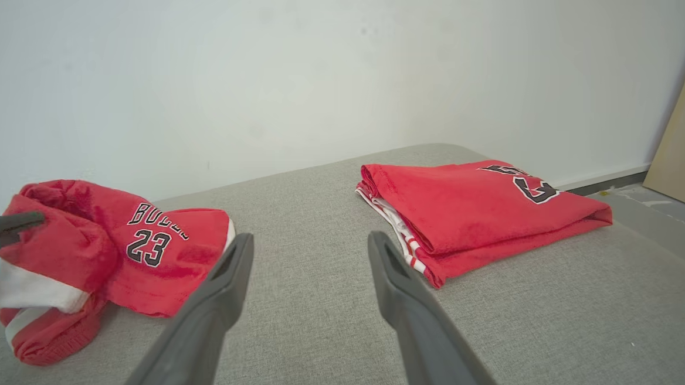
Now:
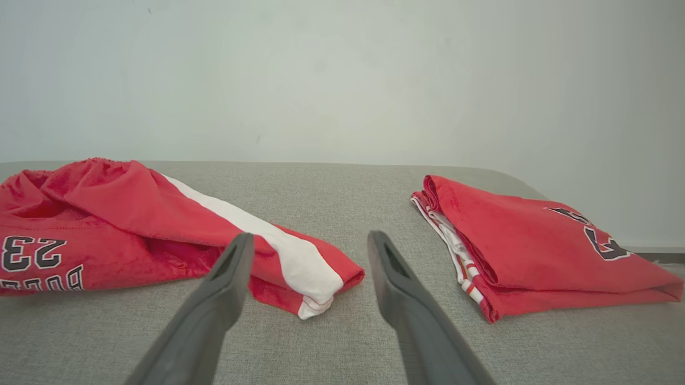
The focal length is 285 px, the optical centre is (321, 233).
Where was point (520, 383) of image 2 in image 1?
[471, 337]
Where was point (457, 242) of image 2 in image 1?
[399, 221]
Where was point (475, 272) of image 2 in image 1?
[416, 245]
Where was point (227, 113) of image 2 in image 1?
[172, 149]
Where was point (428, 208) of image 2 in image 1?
[370, 196]
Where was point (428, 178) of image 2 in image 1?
[364, 168]
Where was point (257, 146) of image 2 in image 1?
[210, 173]
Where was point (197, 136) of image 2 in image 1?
[149, 178]
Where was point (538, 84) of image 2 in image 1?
[457, 52]
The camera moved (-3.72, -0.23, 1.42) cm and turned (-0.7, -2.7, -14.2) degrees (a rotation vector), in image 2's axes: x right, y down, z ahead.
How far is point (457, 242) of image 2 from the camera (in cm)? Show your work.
In image 1: (399, 221)
Lens distortion: small
Without the rotation = (399, 221) rotated by (0.7, 2.7, 14.2) degrees = (415, 239)
Parallax in x = 415 - 457 = -42 px
Pixels from centre = 415 - 321 = 94 px
Depth = (focal length * move right - pixels from centre * move ahead) / parallax = (285 * (-3.72) - 94 * 1.42) / (-42) = (-1060.2 - 133.48) / (-42) = -1193.68 / (-42) = 28.4 cm
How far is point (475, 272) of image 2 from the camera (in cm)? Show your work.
In image 1: (416, 245)
Lens distortion: small
Without the rotation = (416, 245) rotated by (0.7, 2.7, 14.2) degrees = (425, 267)
Parallax in x = 425 - 475 = -50 px
Pixels from centre = 425 - 321 = 104 px
Depth = (focal length * move right - pixels from centre * move ahead) / parallax = (285 * (-3.72) - 104 * 1.42) / (-50) = (-1060.2 - 147.68) / (-50) = -1207.88 / (-50) = 24.2 cm
